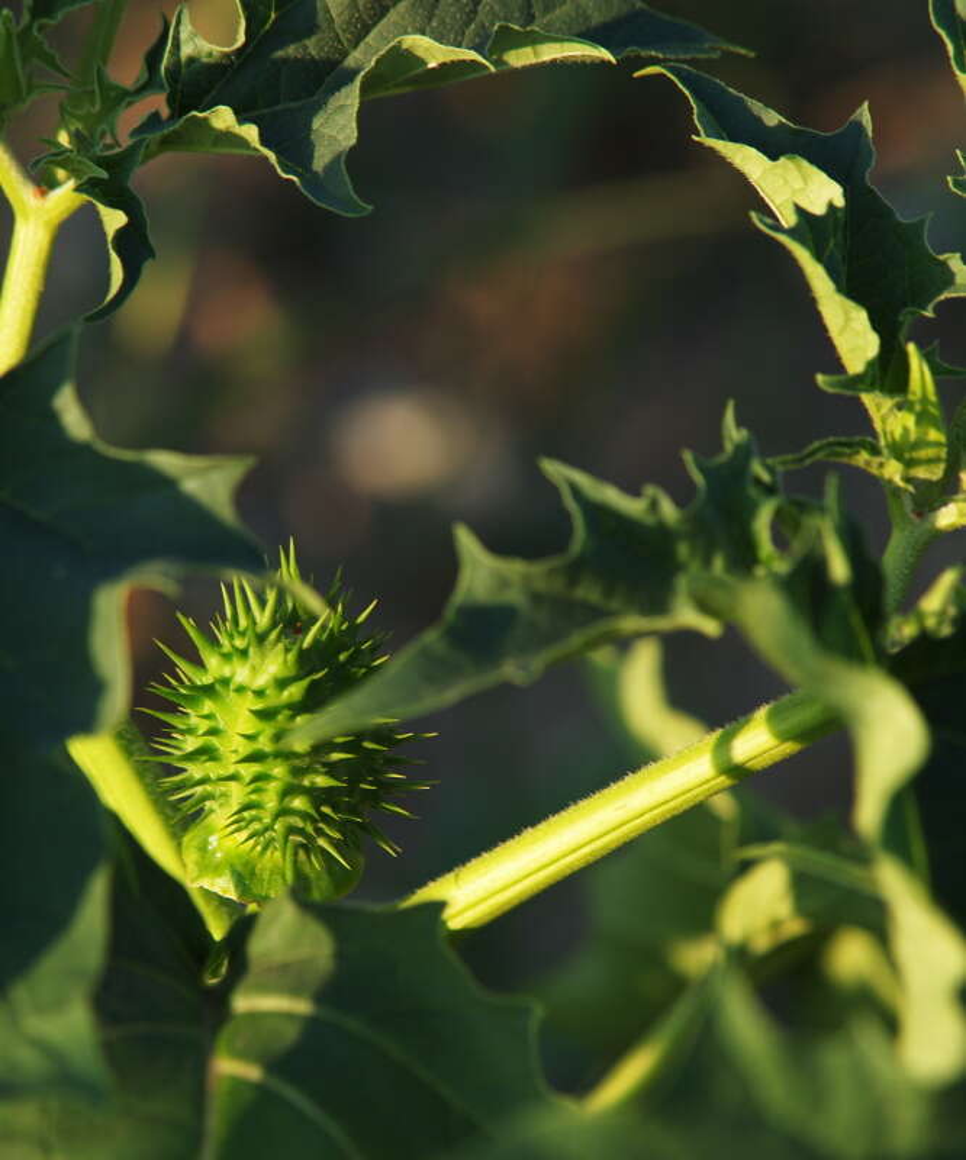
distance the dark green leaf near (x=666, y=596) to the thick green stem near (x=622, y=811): 4.2 cm
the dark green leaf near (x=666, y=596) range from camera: 26.2 cm
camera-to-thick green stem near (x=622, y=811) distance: 29.3 cm
